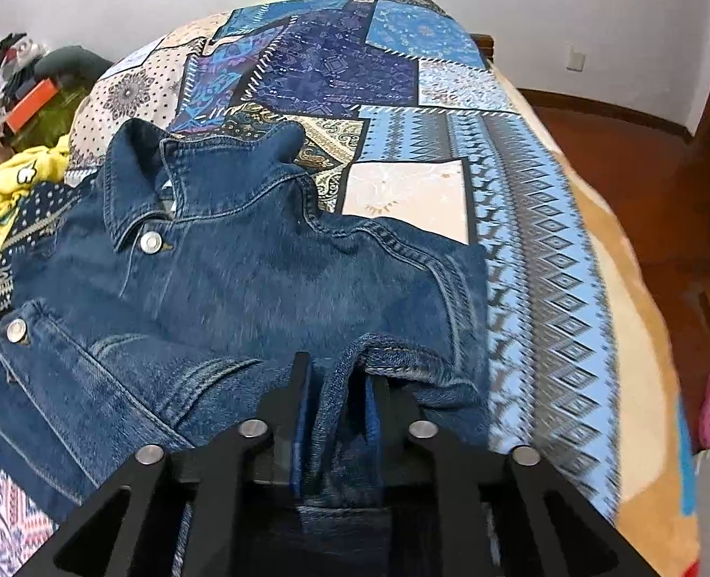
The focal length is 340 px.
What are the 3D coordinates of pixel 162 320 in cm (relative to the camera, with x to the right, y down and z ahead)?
(-12.0, 2.1, 18.5)

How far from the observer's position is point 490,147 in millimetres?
257

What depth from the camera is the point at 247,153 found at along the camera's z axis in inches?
9.13

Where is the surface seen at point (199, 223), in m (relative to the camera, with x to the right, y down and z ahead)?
(-0.108, -0.046, 0.215)

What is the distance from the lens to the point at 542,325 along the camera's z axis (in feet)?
0.51

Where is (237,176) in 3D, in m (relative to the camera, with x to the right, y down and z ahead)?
(-0.084, -0.081, 0.223)

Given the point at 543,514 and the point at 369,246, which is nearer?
the point at 543,514

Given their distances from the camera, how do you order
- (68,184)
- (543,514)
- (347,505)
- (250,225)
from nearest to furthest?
(543,514) < (347,505) < (250,225) < (68,184)

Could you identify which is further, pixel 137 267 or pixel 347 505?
pixel 137 267

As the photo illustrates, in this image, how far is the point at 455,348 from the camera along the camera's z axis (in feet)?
0.48

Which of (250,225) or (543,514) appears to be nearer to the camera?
(543,514)

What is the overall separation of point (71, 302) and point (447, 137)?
1.157ft

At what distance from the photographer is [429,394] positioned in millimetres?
114

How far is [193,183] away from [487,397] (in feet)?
0.79

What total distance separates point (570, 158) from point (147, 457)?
4.494 ft

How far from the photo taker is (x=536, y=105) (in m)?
1.20

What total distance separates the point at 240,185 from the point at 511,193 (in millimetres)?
193

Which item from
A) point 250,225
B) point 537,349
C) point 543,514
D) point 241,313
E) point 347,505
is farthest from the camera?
point 250,225

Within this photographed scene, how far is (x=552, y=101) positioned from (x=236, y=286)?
1614 millimetres

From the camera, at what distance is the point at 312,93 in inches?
14.13

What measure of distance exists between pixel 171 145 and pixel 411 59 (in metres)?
0.36

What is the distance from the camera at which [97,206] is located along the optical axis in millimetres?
223

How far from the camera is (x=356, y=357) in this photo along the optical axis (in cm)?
10.9
